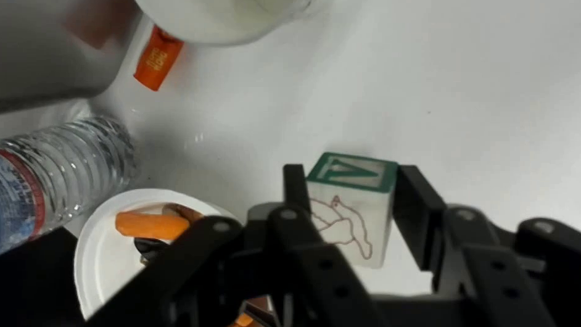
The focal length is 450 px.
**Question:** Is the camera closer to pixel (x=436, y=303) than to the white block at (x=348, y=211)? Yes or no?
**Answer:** Yes

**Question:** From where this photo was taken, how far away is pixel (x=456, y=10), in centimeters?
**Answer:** Roughly 25.4 cm.

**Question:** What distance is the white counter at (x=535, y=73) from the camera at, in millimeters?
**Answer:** That's 251 mm.

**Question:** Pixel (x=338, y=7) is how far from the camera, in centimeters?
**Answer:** 27.2 cm from the camera.

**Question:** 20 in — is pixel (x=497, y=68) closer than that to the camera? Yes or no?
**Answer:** Yes

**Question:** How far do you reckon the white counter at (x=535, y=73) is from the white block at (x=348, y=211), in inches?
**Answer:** Around 6.2 in.

